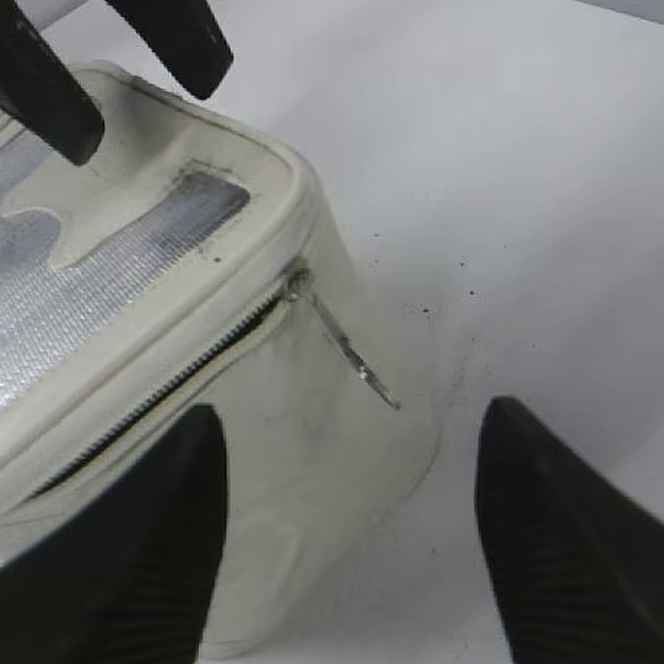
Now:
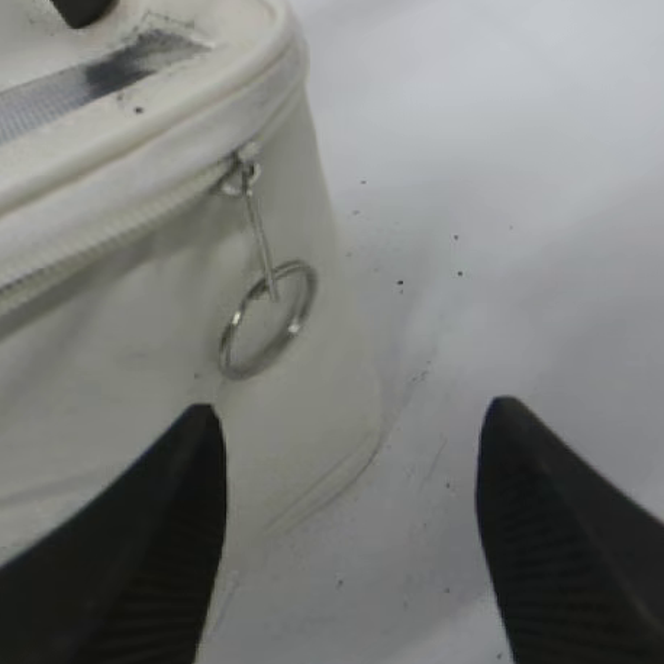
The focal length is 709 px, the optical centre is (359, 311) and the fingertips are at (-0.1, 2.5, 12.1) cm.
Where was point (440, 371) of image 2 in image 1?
[473, 374]
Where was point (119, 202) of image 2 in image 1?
[219, 321]
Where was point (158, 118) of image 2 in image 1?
[232, 263]
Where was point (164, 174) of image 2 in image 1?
[243, 294]
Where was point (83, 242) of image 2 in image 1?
[200, 352]
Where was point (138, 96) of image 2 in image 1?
[214, 248]
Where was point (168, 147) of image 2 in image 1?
[242, 277]
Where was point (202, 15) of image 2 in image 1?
[236, 164]
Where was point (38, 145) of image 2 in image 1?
[157, 296]
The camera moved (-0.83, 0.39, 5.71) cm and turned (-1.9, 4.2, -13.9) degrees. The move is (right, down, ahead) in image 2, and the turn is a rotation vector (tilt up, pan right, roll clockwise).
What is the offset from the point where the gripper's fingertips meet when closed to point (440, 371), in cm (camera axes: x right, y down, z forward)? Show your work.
Same point in image 1: (473, 374)
Lens distortion: small
Without the rotation = (473, 374) rotated by (1.9, -4.2, 13.9) degrees = (405, 369)
Shift in x = 405 - 440 = -35 px
Pixels from centre = 405 - 359 = 46 px
Depth = (focal length · move right - pixels from centre · move ahead) / shift = (709 · (-0.83) - 46 · 5.71) / (-35) = (-588.47 - 262.66) / (-35) = -851.13 / (-35) = 24.3 cm
Right of the camera = (x - centre x) · depth / focal length = (440 - 359) · 24.3 / 709 = 2.8 cm
Down from the camera = (y - centre y) · depth / focal length = (371 - 311) · 24.3 / 709 = 2.1 cm
Offset = (right, down, depth) - fingertips = (2.8, 2.1, 24.3) - (-0.1, 2.5, 12.1) = (2.9, -0.4, 12.2) cm
Between the fingers? no
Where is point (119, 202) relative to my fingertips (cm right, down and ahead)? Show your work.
Same point in image 1: (219, 321)
Lens distortion: small
Without the rotation = (219, 321) rotated by (1.9, -4.2, 13.9) degrees = (169, 257)
Shift in y = 257 - 202 = 55 px
Pixels from centre = 257 - 311 = -54 px
Depth = (focal length · move down - pixels from centre · move ahead) / shift = (709 · 0.39 - (-54) · 5.71) / 55 = (276.51 - (-308.34)) / 55 = 584.85 / 55 = 10.6 cm
Right of the camera = (x - centre x) · depth / focal length = (119 - 359) · 10.6 / 709 = -3.6 cm
Down from the camera = (y - centre y) · depth / focal length = (202 - 311) · 10.6 / 709 = -1.6 cm
Offset = (right, down, depth) - fingertips = (-3.6, -1.6, 10.6) - (-0.1, 2.5, 12.1) = (-3.5, -4.1, -1.5) cm
Between the fingers? no
